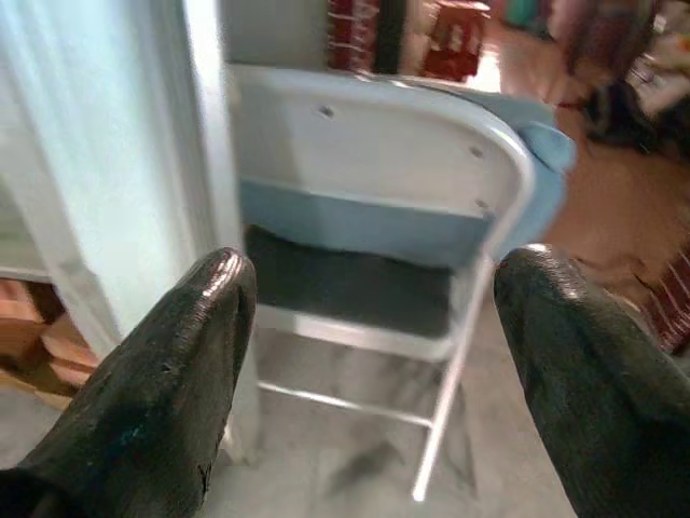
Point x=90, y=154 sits 30.5 cm from the camera.
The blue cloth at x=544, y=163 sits 44.0 cm from the camera.
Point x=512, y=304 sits 9.2 cm from the camera.
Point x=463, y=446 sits 89.5 cm from the camera.
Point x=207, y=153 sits 31.9 cm from the camera.
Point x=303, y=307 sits 65.4 cm from the camera.
